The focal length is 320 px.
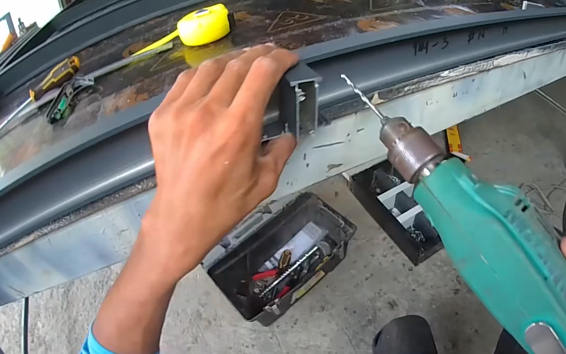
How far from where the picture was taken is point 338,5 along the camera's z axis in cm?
44.9

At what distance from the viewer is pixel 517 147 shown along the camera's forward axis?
113.8cm

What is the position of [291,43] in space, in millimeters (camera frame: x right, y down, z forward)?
(5, -160, 359)

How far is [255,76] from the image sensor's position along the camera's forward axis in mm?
174

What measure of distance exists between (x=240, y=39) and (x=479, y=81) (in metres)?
0.312

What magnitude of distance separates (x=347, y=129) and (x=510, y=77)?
0.840ft

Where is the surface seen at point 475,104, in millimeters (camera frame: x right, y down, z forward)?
(237, -90, 333)

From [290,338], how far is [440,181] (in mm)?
836

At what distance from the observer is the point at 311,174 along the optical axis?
1.006 feet

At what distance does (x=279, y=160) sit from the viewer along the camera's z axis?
220 mm

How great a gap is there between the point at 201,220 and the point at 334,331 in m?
0.789

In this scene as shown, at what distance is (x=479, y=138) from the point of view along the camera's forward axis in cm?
120.9

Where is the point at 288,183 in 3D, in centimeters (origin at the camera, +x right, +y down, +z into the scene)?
(0.5, 0.6, 30.5)

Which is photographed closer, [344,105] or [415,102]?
[344,105]

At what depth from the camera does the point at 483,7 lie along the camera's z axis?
423 mm

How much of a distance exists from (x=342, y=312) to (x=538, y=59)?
81.2 centimetres

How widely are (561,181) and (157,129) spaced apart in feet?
4.795

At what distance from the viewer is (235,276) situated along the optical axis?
0.938m

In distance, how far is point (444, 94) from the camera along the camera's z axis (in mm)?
301
